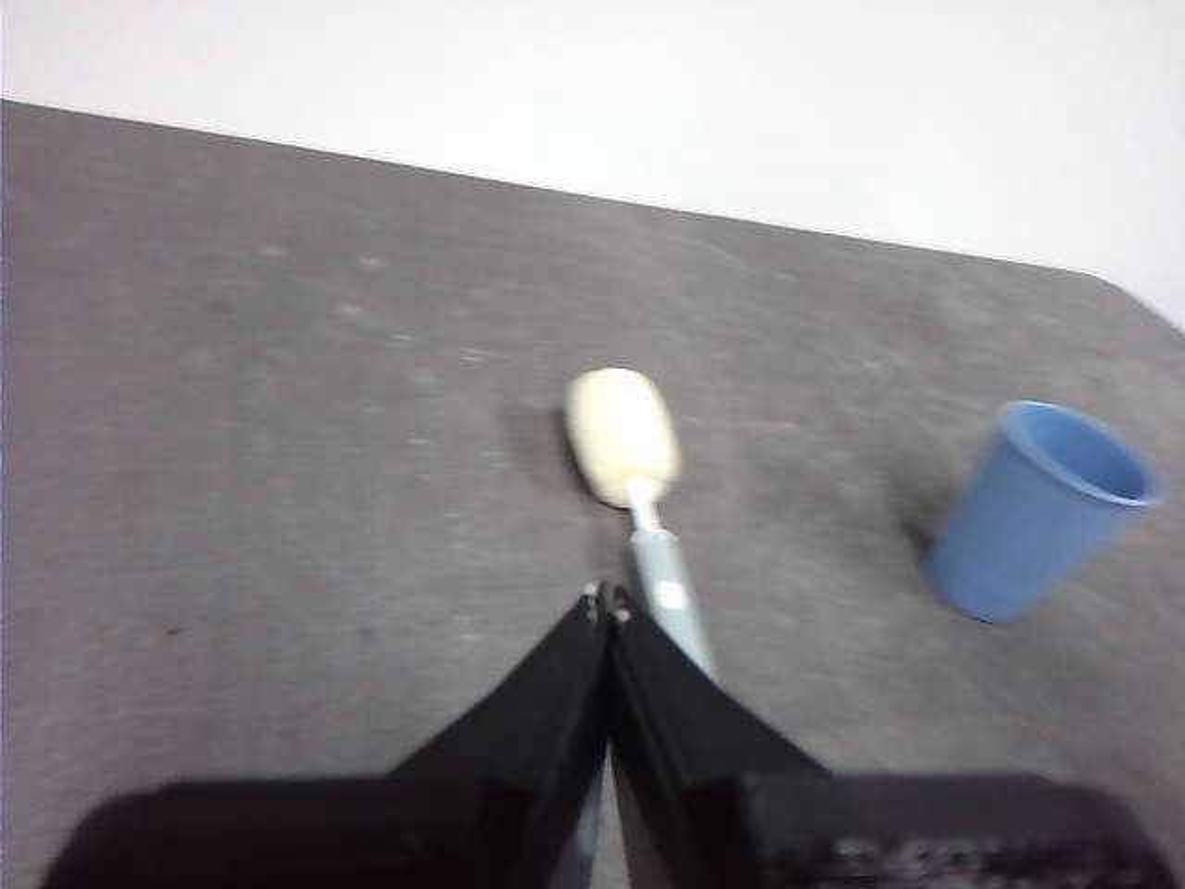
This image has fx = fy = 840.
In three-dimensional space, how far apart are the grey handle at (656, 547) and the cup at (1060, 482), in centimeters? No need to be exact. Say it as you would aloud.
Twenty centimetres
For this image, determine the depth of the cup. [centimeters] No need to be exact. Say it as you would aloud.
Forty-one centimetres
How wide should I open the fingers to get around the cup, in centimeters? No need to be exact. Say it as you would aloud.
Seven centimetres
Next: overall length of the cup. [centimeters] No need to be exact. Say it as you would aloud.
Thirteen centimetres
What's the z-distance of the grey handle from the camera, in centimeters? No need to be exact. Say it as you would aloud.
Forty-two centimetres
